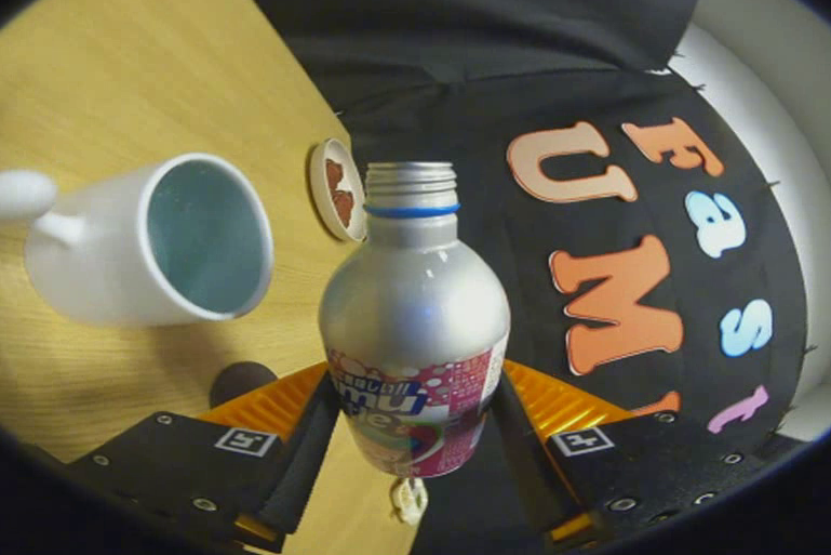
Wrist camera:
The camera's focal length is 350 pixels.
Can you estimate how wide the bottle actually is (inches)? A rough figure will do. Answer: Approximately 2 inches
